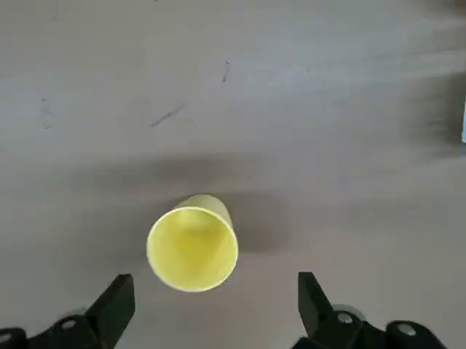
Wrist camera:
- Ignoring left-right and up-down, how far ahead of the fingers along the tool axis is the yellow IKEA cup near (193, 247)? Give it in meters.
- about 0.132 m
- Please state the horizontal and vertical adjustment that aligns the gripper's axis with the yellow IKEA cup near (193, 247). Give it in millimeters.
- 34 mm left; 35 mm down
